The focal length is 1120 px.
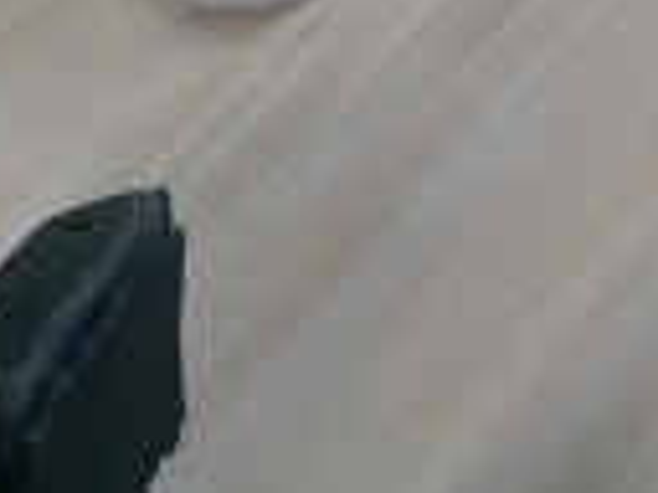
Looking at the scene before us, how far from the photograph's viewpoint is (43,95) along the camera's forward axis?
19.0cm

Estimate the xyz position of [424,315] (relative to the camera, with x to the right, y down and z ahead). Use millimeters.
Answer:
(15, 10, 167)

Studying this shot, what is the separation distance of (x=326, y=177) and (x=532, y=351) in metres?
0.044

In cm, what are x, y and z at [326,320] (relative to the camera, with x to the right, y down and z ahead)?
(0.0, 1.1, 16.8)

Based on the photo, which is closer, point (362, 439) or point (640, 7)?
point (362, 439)

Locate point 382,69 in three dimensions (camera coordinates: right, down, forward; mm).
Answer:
(10, -31, 191)

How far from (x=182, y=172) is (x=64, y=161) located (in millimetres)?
19

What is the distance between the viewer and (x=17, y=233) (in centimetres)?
17.7

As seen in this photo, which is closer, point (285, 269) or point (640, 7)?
point (285, 269)

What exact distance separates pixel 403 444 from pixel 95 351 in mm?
84

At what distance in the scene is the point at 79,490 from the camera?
0.079 metres

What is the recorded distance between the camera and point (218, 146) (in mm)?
184

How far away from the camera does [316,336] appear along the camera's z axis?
0.166m

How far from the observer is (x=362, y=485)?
0.508ft

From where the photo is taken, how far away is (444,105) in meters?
0.187

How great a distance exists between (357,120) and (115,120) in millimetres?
40

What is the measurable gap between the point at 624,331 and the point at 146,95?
0.286 ft

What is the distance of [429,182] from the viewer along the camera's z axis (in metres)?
0.179

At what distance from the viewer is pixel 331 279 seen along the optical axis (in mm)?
171

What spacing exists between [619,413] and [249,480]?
0.174ft
